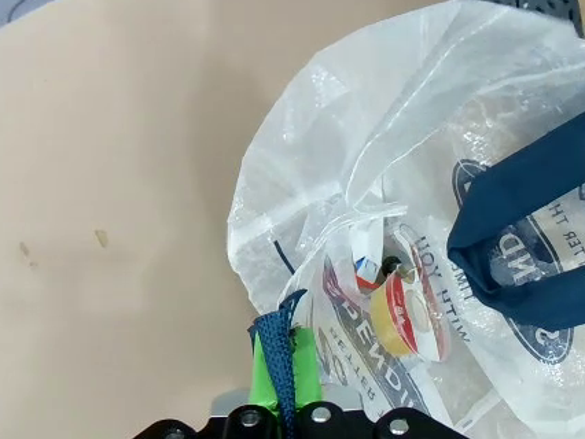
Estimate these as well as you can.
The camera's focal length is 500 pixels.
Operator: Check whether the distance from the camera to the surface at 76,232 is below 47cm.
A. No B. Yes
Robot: B.
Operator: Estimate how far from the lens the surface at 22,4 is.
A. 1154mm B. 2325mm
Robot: A.
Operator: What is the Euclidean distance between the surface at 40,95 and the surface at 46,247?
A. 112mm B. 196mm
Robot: A.
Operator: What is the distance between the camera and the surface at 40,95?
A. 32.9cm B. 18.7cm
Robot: A.
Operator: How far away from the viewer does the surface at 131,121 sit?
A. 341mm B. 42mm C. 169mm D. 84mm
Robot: A.
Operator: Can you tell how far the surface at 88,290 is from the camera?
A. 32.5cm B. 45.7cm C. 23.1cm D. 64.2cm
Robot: A.
